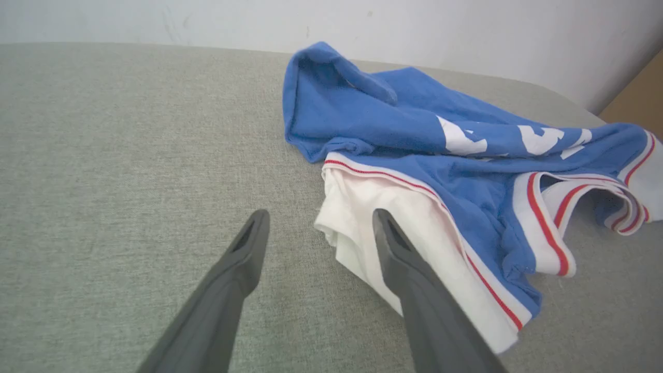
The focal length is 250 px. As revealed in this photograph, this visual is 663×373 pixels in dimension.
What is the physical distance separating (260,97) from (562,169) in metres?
0.288

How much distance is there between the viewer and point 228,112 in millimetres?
227

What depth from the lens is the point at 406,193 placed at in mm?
156

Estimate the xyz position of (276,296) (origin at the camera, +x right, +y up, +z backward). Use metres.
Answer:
(-0.029, -0.064, -0.140)

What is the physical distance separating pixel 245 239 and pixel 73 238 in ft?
0.401

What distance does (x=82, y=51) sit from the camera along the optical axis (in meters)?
0.293

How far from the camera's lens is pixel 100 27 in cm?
45.0

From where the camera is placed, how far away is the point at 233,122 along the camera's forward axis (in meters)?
0.218

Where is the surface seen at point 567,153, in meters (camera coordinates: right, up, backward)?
(0.221, 0.025, -0.230)

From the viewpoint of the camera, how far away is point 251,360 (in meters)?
0.124

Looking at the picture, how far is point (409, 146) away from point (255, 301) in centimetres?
14.5

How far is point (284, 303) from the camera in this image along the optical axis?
0.139m

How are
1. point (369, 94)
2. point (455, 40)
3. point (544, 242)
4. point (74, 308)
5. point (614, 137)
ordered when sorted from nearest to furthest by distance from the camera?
point (74, 308)
point (544, 242)
point (369, 94)
point (614, 137)
point (455, 40)

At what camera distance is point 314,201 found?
17.7 cm

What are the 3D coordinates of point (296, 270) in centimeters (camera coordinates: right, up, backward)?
(-1.9, -5.2, -14.9)

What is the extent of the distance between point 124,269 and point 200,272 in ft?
0.126

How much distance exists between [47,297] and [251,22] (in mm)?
528

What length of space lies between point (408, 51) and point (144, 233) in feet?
2.104

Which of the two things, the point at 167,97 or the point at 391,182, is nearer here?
the point at 391,182

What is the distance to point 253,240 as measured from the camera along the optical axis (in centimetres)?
8.4

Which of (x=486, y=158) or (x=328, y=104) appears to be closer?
(x=328, y=104)

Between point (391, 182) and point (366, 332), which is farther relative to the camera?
point (391, 182)

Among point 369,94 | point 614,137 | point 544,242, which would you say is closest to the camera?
point 544,242
